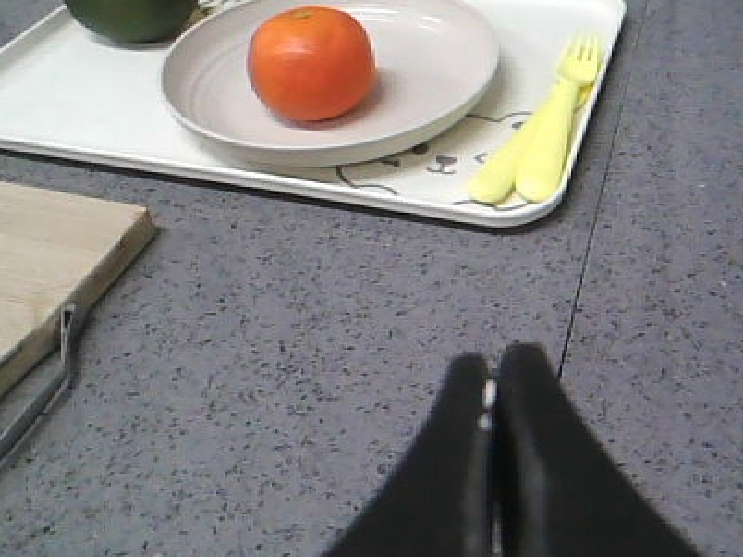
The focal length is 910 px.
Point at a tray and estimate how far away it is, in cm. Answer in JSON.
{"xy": [56, 93], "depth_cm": 56.2}
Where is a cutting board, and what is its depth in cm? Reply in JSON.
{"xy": [2, 254], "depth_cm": 42.1}
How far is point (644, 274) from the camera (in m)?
0.424
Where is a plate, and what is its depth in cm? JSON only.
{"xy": [437, 50], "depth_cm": 59.6}
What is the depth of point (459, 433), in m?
0.091
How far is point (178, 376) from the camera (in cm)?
37.8
